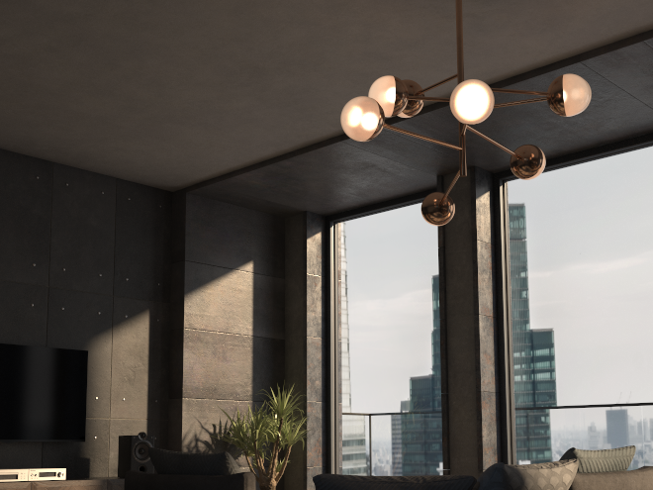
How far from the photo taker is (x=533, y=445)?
6.60 metres

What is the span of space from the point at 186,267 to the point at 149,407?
1.25 metres

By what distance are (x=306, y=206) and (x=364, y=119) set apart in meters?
4.49

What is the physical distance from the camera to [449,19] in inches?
190

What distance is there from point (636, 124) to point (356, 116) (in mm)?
3201

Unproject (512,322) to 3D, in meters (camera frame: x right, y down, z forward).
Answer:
(1.48, 0.62, 6.93)

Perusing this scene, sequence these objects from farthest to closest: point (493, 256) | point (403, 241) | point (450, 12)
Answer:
point (403, 241) → point (493, 256) → point (450, 12)

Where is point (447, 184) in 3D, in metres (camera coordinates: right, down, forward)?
(1.00, -0.49, 7.28)

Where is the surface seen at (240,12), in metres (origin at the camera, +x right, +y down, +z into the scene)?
(-0.45, -1.22, 4.75)

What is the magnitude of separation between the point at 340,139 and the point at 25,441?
3.24m

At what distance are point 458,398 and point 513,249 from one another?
50.1 inches

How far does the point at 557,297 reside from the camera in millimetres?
6691

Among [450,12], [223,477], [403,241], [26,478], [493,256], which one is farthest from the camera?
[403,241]

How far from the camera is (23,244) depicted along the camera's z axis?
22.3ft

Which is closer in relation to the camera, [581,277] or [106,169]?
[581,277]

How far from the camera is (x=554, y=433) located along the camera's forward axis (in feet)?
21.3

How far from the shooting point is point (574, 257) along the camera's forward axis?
21.8ft

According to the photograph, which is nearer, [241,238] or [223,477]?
[223,477]

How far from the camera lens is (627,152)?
6504 millimetres

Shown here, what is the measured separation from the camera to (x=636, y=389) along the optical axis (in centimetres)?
612

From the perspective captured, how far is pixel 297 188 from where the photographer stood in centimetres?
767

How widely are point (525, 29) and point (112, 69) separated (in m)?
2.45

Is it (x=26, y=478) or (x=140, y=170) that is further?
(x=140, y=170)
